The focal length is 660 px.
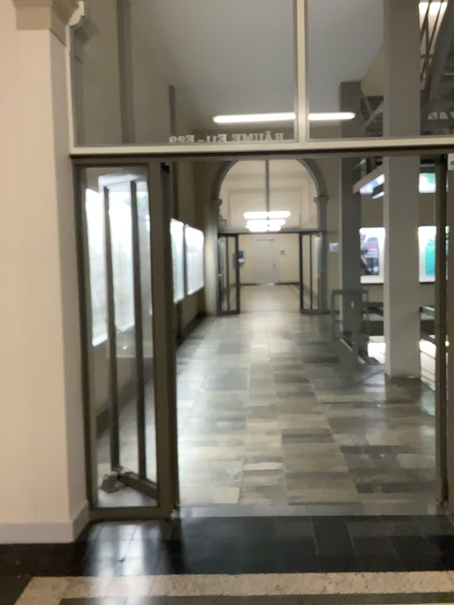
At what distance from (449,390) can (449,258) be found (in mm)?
778

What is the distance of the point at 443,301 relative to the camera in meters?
3.86

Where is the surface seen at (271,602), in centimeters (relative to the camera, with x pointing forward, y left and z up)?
(294, -20, -133)

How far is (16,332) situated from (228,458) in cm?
204

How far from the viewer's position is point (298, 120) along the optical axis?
3800mm

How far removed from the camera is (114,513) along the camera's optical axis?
3.94m

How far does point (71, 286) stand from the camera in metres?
3.79

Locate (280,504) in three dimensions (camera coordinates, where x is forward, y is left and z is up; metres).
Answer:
(4.07, -0.33, -1.24)

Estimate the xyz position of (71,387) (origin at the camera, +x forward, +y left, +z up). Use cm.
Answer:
(374, 87, -48)

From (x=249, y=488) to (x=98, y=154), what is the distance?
91.1 inches

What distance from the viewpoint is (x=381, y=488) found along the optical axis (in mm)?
4278

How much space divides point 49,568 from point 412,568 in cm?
178

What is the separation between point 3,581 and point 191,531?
3.25 ft

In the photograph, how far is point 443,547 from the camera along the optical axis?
3408 mm

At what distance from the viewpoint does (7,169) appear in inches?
138

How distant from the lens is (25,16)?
347 centimetres

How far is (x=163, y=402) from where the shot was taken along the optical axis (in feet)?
13.1
